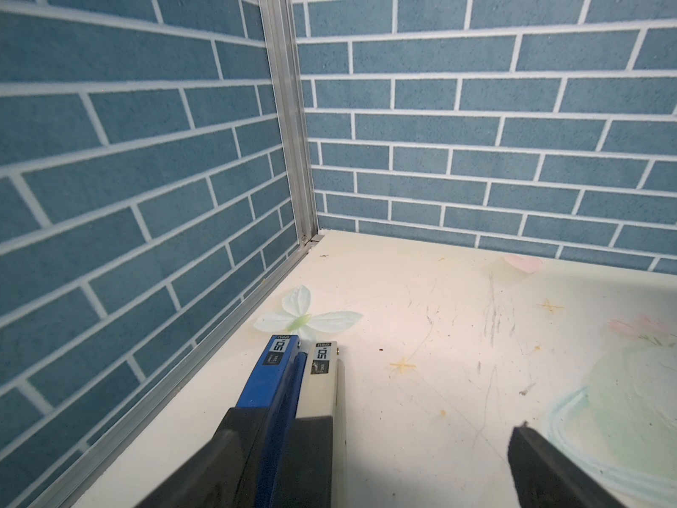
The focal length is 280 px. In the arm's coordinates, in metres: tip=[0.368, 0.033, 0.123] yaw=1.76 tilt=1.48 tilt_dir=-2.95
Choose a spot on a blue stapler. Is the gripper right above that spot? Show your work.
Blue stapler: at (271, 377)
Spot straight below the gripper: below the image
Gap right in the image ≈ -0.075 m
Gap up in the image ≈ 0.085 m
Image right, in the arm's axes = (cos(yaw), sin(yaw)) = (cos(1.76), sin(1.76)) = (-0.188, 0.982)
Image up, in the arm's axes = (-sin(yaw), cos(yaw)) = (-0.982, -0.188)
Move = gap right × image right + gap up × image up = -0.075 × (-0.188, 0.982) + 0.085 × (-0.982, -0.188) = (-0.069, -0.090) m
Target = tip + move = (0.368, 0.033) + (-0.069, -0.090) = (0.299, -0.057) m
Length of the move = √((-0.069)² + (-0.090)²) = 0.113 m
Lined up (within 0.02 m)? 0.113 ≥ 0.02, so no
